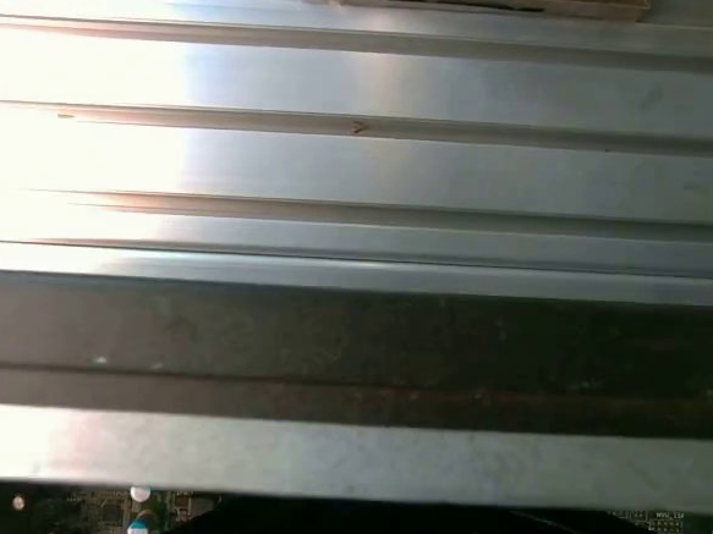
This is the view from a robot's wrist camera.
The segment joining the surface at (352, 9) and the surface at (560, 191) has a length of 0.127 m.
Going straight from the surface at (515, 133) to the surface at (533, 268) covers 0.062 m.
The surface at (168, 130) lies at roughly 0.220 m from the camera.
Looking through the camera, the surface at (596, 209) is about 0.221 m away.
The depth of the surface at (515, 133) is 0.221 m.
The surface at (533, 268) lies at roughly 0.223 m from the camera.
